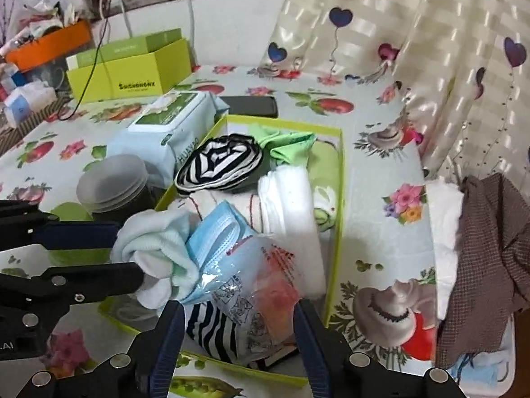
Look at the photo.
What's the distance from my viewpoint to the green cloth at x=286, y=147? In meters, please. 0.206 meters.
What's the distance from my viewpoint to the phone? In meters, please. 0.405 meters.
What is the maximum extent of the green cloth at x=286, y=147? In meters, please. 0.044 meters.
How much is the distance from the green cloth at x=286, y=147 to the phone at x=264, y=106? In meters, please. 0.240 meters.
